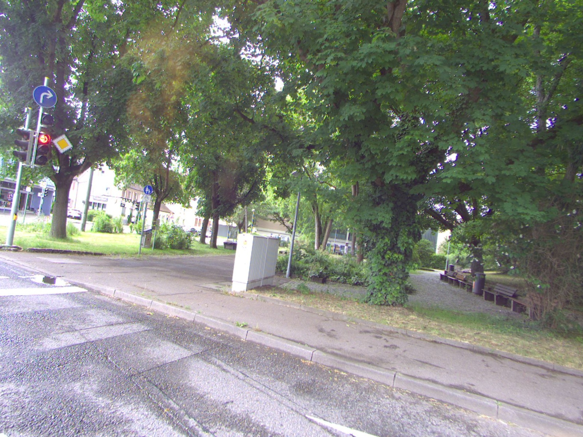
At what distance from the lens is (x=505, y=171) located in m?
6.64

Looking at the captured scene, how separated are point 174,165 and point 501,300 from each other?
95.8 feet

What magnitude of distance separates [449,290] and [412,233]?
12.2 m

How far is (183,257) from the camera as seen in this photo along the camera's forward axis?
17.3 m

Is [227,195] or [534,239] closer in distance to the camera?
[534,239]

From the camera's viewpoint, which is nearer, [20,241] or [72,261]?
[72,261]

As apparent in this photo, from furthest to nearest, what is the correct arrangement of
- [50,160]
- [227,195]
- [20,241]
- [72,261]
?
1. [227,195]
2. [50,160]
3. [20,241]
4. [72,261]

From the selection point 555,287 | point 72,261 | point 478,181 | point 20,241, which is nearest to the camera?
point 478,181

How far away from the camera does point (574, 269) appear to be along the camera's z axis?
22.7 feet

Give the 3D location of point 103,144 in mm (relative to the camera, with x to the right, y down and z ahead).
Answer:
(-7520, -2841, 14007)

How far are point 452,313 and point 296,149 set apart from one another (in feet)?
19.7

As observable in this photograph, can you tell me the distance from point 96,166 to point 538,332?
51.9ft

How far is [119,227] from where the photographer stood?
103 feet

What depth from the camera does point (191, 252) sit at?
2041 cm

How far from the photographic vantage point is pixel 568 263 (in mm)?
7611

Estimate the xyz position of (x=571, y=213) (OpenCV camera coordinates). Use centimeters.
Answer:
(576, -8, 779)

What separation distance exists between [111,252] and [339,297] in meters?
9.36

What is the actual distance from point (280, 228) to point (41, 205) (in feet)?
141

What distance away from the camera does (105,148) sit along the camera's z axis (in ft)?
45.1

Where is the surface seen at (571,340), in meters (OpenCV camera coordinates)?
(5.77, 2.44, 7.74)

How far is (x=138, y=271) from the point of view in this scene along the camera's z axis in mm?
9962

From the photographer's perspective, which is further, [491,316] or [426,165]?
[491,316]

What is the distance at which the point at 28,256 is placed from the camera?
9636 millimetres
